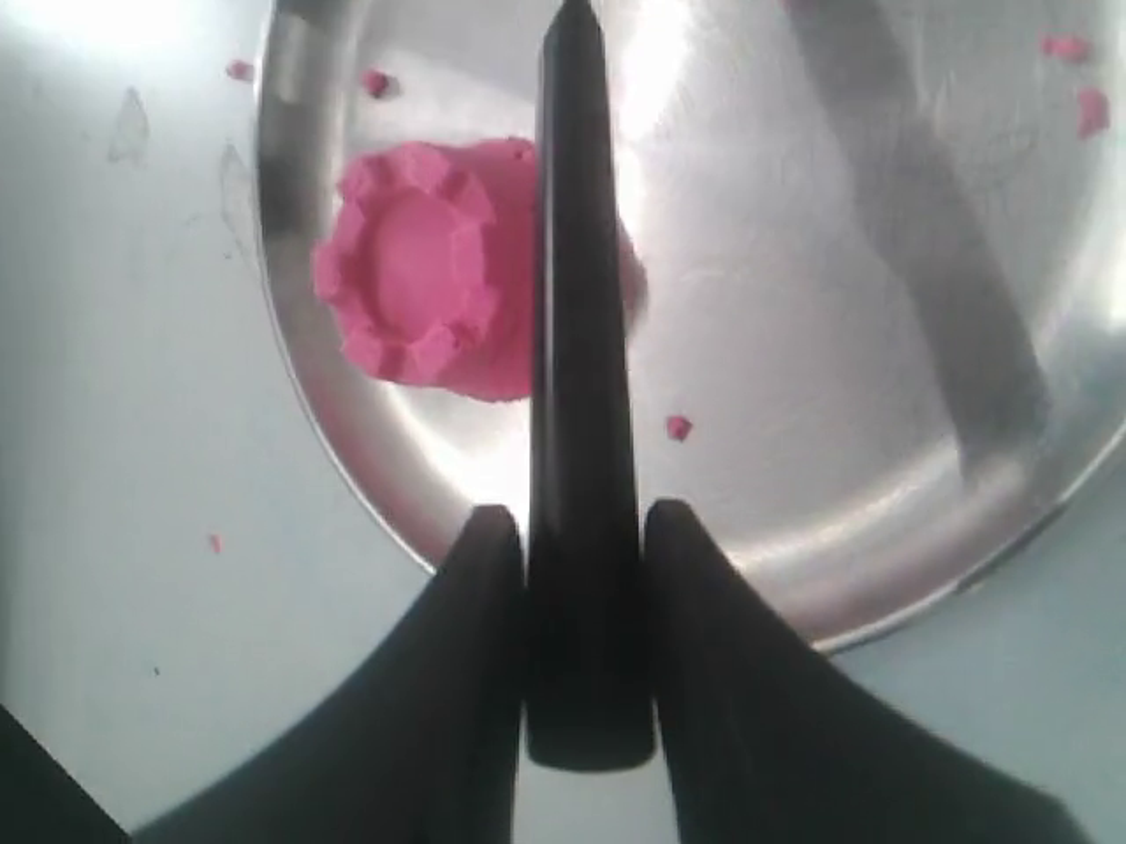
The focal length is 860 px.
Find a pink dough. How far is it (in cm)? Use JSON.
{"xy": [431, 268], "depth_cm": 22.7}
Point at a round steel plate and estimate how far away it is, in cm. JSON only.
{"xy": [845, 510], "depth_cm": 20.1}
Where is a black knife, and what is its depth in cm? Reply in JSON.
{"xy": [579, 264], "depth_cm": 12.8}
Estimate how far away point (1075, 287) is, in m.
0.178
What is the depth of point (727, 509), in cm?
21.8
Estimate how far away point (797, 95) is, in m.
0.209
